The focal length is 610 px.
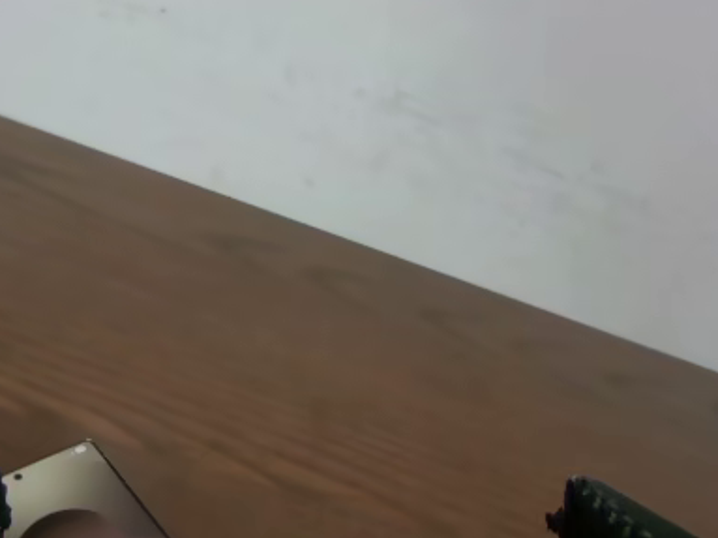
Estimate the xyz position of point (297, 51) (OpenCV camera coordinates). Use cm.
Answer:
(-5.6, -19.2, 54.5)

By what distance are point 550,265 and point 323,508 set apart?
0.44 meters

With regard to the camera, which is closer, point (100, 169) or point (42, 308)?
point (42, 308)

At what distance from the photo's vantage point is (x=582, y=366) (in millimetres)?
615

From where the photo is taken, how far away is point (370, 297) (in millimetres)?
554

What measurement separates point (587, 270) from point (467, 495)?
0.38 metres

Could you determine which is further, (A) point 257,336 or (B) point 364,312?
(B) point 364,312

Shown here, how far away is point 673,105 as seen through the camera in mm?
603

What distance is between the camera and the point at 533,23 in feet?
1.82

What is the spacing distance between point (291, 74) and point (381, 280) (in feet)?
0.68

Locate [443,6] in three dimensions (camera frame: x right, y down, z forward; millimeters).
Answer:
(70, -224, 541)

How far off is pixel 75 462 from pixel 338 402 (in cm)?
18.3

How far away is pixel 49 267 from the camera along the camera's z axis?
39.6 centimetres

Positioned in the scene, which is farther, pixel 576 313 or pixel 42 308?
pixel 576 313

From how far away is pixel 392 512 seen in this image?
34.0 cm

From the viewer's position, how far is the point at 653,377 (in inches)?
26.30

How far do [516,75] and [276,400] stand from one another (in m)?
0.38

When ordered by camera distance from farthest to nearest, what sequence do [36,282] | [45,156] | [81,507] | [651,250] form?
[651,250], [45,156], [36,282], [81,507]

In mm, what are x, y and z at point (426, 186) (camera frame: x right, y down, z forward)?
(65, -81, 618)

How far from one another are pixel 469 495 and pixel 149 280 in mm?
264

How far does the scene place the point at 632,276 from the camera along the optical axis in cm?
69.1

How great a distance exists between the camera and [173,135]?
0.57 m

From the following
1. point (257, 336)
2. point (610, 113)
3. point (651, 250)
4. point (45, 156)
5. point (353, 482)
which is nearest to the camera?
point (353, 482)
